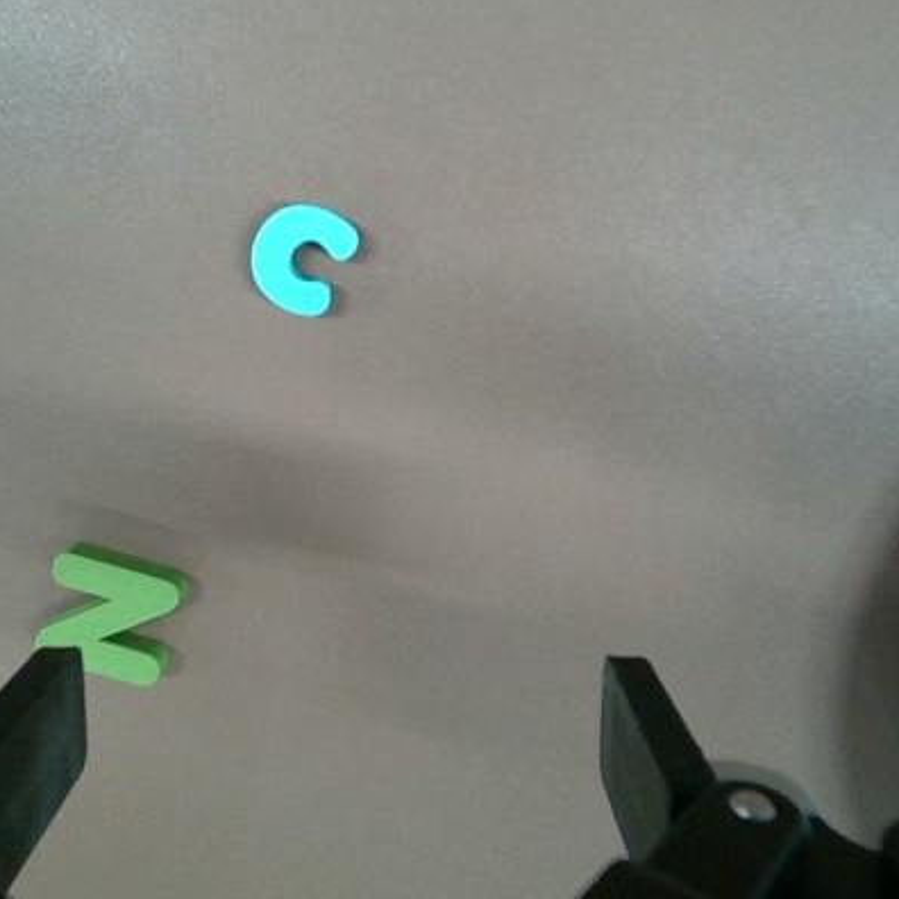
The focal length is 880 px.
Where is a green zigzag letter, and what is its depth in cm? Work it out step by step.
Pixel: (137, 591)
Edges: (93, 673), (126, 555)
Span in pixels = sqrt((126 - 93)**2 + (673 - 555)**2) = 123 px
True span ~ 3.1 cm
Depth = focal length * true span / span in pixels = 880 * 3.1 / 123 = 22.2 cm
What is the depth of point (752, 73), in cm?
20.1
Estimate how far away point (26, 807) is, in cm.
12.8
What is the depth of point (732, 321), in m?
0.211
